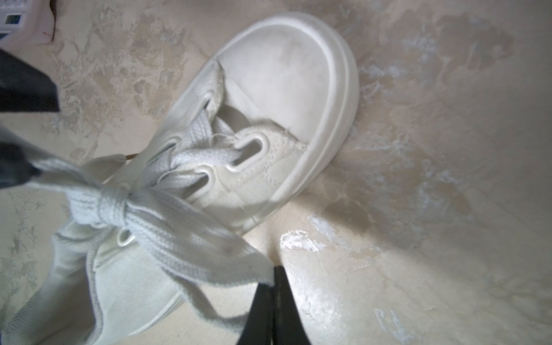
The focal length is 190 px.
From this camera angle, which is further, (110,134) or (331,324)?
(110,134)

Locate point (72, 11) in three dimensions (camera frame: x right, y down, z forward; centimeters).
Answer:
(-22.9, -16.9, 22.0)

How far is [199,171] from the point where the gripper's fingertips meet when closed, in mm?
61

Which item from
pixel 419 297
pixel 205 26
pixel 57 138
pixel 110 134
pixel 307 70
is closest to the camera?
pixel 307 70

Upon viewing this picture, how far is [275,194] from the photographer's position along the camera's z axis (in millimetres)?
100

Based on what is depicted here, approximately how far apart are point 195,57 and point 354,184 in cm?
16.1

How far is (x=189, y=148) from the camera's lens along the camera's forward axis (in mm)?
97

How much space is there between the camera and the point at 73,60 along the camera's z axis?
22.3 cm

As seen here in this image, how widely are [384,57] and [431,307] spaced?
14.6 cm

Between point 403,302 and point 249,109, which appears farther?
point 403,302

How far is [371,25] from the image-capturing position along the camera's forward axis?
0.123 m

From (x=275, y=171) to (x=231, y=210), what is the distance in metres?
0.029

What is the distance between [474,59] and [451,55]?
0.011m

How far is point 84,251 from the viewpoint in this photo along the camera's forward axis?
0.299 ft

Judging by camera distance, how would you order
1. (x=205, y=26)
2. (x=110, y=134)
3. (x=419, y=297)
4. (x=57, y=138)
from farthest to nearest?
1. (x=57, y=138)
2. (x=110, y=134)
3. (x=205, y=26)
4. (x=419, y=297)

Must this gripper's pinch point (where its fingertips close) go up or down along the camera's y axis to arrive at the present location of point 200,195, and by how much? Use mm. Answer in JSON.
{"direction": "up", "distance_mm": 39}

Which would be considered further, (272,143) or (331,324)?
(331,324)

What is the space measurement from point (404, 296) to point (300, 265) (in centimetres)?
6.7

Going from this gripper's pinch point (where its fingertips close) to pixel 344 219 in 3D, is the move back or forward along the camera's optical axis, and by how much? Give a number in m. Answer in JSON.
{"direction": "forward", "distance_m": 0.037}

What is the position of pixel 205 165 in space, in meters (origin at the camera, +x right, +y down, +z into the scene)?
(-0.033, -0.002, 0.094)

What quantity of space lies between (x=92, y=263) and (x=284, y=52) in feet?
0.423

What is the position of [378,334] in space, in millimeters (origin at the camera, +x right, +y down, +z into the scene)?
(69, 101, 127)

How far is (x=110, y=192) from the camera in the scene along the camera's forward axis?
0.273 ft

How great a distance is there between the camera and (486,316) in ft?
0.357

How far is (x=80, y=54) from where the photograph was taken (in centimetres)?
21.8

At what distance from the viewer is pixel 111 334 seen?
0.340 ft

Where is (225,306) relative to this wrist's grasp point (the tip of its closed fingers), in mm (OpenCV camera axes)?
(-40, 58, 71)
